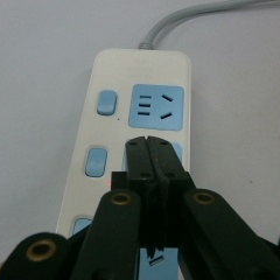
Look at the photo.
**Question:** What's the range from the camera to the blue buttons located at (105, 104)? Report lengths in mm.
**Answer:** 167 mm

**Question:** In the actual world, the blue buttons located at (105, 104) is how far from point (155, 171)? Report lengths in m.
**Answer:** 0.091 m

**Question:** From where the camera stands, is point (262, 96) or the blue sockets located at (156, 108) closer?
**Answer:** the blue sockets located at (156, 108)

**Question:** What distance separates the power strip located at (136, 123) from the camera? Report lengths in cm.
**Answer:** 16.1 cm

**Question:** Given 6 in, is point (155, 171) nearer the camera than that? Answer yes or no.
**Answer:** yes

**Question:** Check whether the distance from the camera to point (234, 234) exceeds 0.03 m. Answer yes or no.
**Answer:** yes

